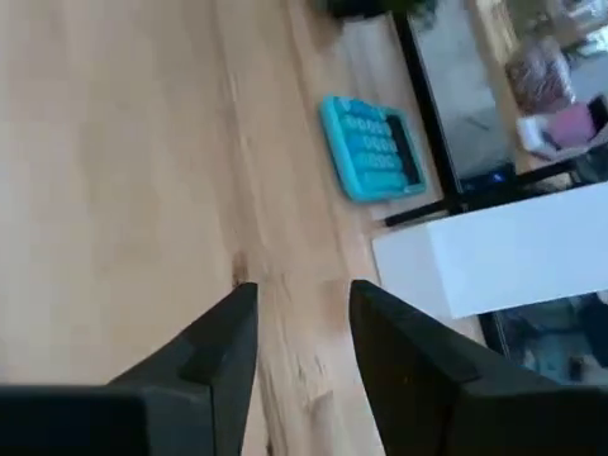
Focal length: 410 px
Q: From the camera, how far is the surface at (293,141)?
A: That's 36.2 centimeters.
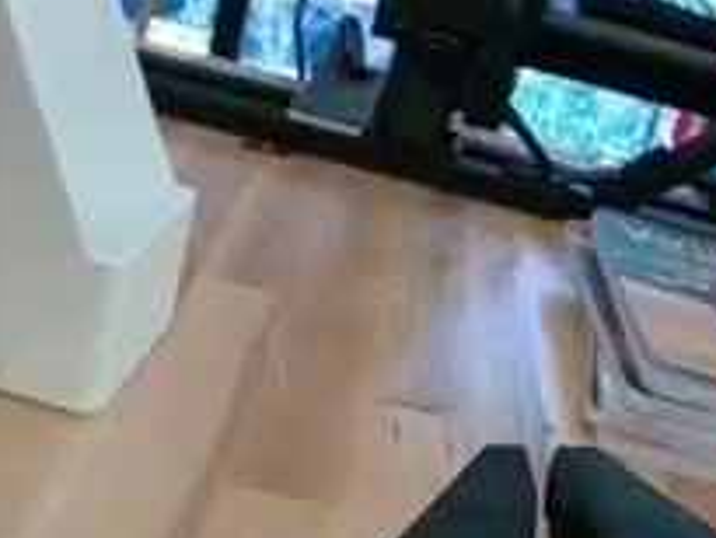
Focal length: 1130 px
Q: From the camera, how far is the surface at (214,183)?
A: That's 60.2 centimeters.
